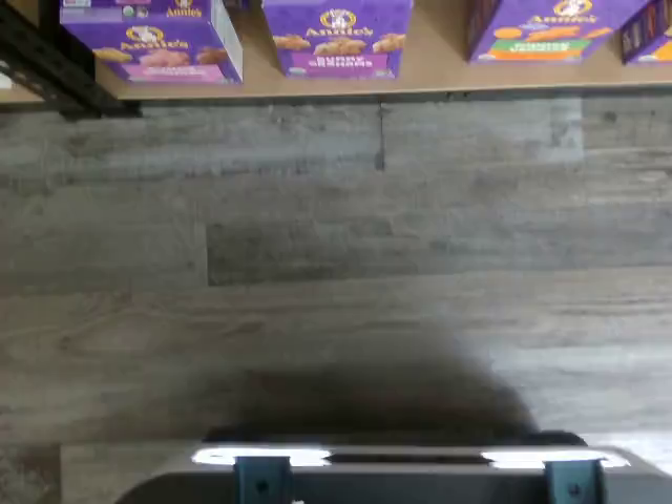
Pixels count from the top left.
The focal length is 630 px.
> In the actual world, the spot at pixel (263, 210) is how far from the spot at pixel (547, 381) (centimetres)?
It's about 43.3 centimetres.
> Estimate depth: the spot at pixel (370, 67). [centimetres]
Maybe 73.4 centimetres.
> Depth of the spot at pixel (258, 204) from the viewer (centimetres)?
Depth: 84.0 centimetres.
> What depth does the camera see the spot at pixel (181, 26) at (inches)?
The camera is 23.2 inches from the spot at pixel (181, 26).
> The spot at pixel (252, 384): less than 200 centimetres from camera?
Yes
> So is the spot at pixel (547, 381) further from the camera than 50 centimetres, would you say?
Yes
